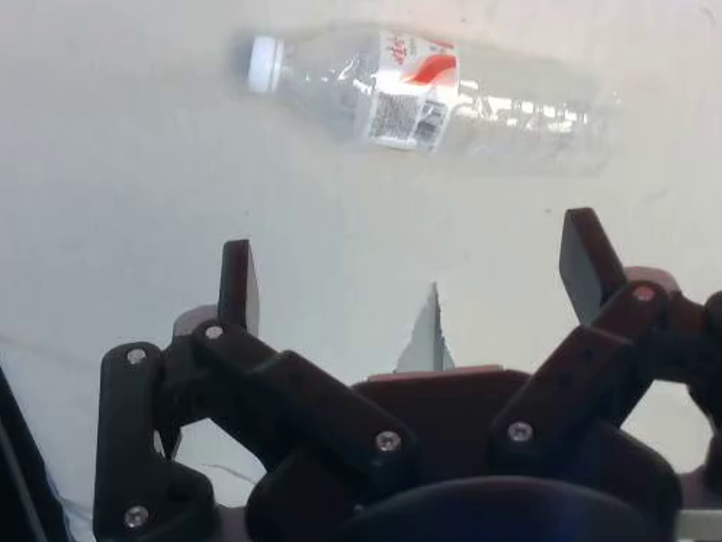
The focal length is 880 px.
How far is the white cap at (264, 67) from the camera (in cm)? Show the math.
Real size ≈ 3.1 cm
Endpoints: (260, 91), (270, 37)
Apparent size = √((270 − 260)² + (91 − 37)²) = 55 px
Distance from the camera = focal length × real size / apparent size = 880 × 3.1 / 55 = 49.6 cm
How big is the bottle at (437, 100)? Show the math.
Real size ≈ 24.3 cm
Endpoints: (248, 70), (607, 127)
Apparent size = √((607 − 248)² + (127 − 70)²) = 363 px
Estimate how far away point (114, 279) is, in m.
0.70
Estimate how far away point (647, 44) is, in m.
0.55
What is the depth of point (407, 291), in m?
0.70
